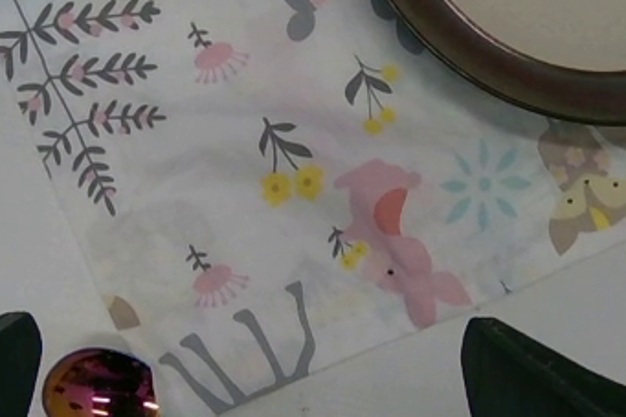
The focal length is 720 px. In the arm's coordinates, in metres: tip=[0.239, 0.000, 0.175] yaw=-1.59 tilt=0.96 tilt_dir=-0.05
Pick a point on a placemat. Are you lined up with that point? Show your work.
Placemat: at (248, 162)
Where the gripper would land, going straight down: (251, 315)
Gap right in the picture ≈ -0.002 m
Gap up in the picture ≈ 0.067 m
Picture right, in the arm's axes = (cos(yaw), sin(yaw)) = (cos(-1.59), sin(-1.59)) = (-0.019, -1.000)
Picture up, in the arm's axes = (-sin(yaw), cos(yaw)) = (1.000, -0.019)
Move = gap right × picture right + gap up × picture up = -0.002 × (-0.019, -1.000) + 0.067 × (1.000, -0.019) = (0.067, 0.001) m
New position = tip + move = (0.239, 0.000) + (0.067, 0.001) = (0.306, 0.001) m
Distance to move = √(0.067² + 0.001²) = 0.067 m
Lined up (within 0.02 m)? 0.067 ≥ 0.02, so no
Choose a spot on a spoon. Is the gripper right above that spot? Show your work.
Spoon: at (101, 397)
Where the gripper would land, going straight down: (251, 315)
Gap right in the picture ≈ -0.060 m
Gap up in the picture ≈ -0.032 m
Picture right, in the arm's axes = (cos(yaw), sin(yaw)) = (cos(-1.59), sin(-1.59)) = (-0.019, -1.000)
Picture up, in the arm's axes = (-sin(yaw), cos(yaw)) = (1.000, -0.019)
Move = gap right × picture right + gap up × picture up = -0.060 × (-0.019, -1.000) + (-0.032) × (1.000, -0.019) = (-0.031, 0.061) m
New position = tip + move = (0.239, 0.000) + (-0.031, 0.061) = (0.208, 0.061) m
Distance to move = √((-0.031)² + 0.061²) = 0.068 m
Lined up (within 0.02 m)? 0.068 ≥ 0.02, so no
